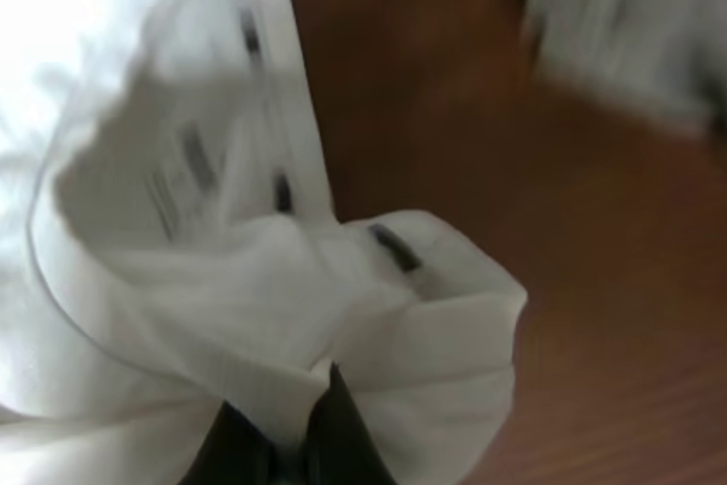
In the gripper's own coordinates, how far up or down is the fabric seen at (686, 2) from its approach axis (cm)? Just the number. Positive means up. 6
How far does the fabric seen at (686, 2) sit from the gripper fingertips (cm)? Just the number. 14
